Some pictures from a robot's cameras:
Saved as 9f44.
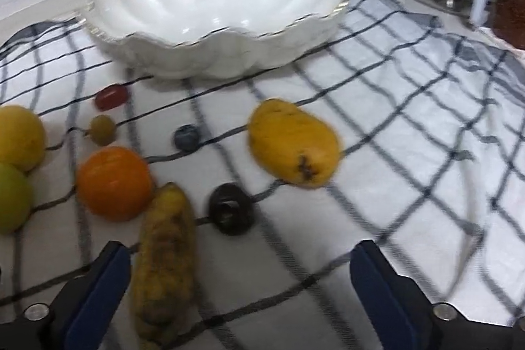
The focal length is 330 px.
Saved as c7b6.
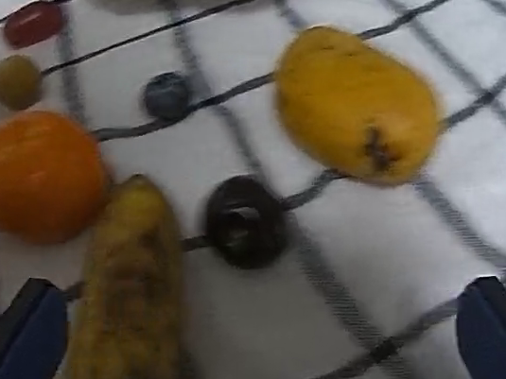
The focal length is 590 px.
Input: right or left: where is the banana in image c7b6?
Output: left
